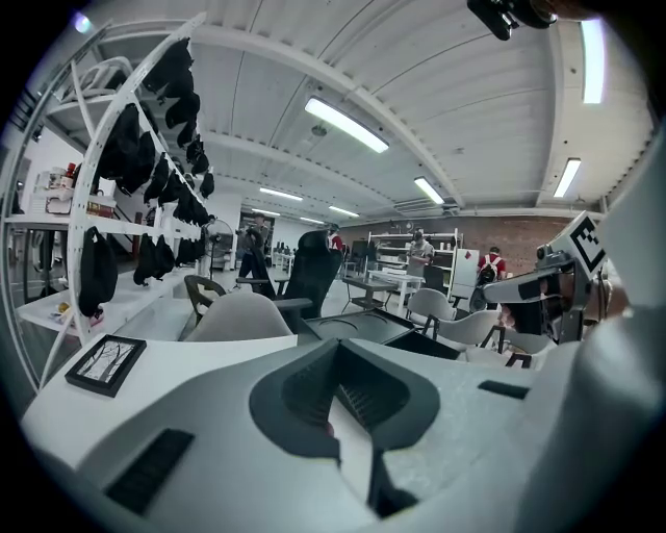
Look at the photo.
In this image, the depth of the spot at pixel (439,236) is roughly 3.7 meters.
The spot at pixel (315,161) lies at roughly 2.9 meters from the camera.
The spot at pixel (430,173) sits 2.6 meters from the camera.
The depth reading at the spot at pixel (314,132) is 1.6 meters.
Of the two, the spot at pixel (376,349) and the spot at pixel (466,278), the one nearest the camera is the spot at pixel (376,349).
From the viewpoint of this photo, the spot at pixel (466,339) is 0.8 meters away.
